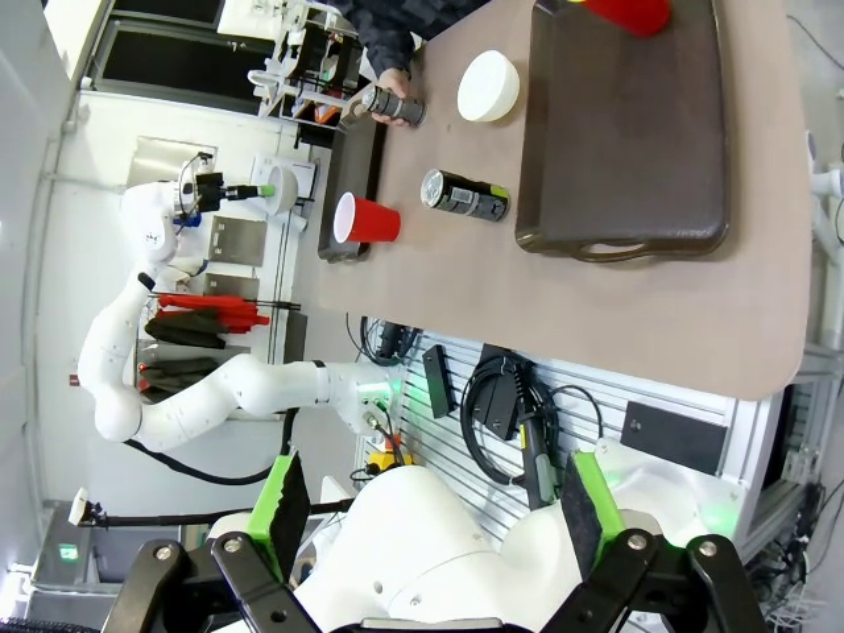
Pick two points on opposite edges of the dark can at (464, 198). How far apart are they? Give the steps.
Actual size ≈ 4.8 cm
Endpoints: (461, 214), (468, 179)
Size in pixels = √((468 − 461)² + (214 − 179)²) = 36 px
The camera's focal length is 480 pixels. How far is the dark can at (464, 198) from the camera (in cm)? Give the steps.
Depth = focal length × actual size / size in pixels = 480 × 4.8 / 36 = 64.0 cm
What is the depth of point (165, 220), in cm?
90.2
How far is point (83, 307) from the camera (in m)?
3.561
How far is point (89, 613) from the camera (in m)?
2.820
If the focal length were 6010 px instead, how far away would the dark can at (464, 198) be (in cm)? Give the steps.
Depth = focal length × actual size / size in pixels = 6010 × 4.8 / 36 = 801.3 cm
